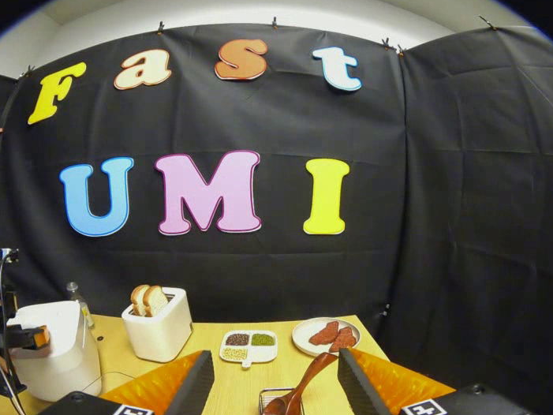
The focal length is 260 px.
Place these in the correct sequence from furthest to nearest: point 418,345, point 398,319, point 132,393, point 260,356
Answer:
point 398,319 → point 418,345 → point 260,356 → point 132,393

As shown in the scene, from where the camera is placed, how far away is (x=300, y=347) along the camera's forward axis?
1.844ft

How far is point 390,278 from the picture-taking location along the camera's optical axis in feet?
3.123

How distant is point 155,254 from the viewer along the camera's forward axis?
0.807 meters

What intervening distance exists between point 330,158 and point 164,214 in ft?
2.054

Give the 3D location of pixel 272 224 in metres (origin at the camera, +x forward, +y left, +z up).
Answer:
(0.861, 0.013, -0.065)

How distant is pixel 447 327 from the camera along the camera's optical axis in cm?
66.4

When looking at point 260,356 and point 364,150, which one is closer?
point 260,356

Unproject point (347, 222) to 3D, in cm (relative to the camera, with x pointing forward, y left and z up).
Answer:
(90.6, -26.3, -6.0)

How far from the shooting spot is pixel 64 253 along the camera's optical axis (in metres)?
0.741

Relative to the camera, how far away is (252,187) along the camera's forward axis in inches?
33.32

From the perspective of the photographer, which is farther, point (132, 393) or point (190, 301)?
point (190, 301)

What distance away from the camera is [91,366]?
33.2 centimetres

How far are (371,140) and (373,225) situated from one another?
0.382 metres

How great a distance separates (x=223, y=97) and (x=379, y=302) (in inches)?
44.00

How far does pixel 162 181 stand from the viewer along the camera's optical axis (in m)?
0.809

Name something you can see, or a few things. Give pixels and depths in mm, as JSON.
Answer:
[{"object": "wooden spoon", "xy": [290, 400], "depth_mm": 304}]

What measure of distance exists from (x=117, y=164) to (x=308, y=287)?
883 mm
